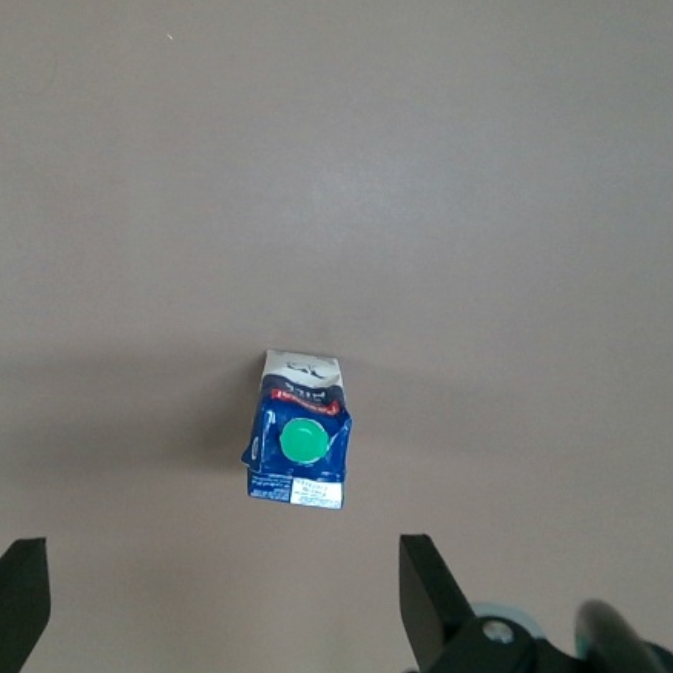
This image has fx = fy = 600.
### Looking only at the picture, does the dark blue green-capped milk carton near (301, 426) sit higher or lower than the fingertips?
Higher

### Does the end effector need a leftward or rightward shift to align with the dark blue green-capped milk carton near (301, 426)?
Right

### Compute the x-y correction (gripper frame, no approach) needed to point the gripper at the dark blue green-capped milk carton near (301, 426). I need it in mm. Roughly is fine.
41 millimeters right, 42 millimeters down

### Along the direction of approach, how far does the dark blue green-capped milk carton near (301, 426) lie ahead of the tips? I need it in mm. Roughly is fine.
266 millimeters

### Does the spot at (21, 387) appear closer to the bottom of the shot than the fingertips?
No

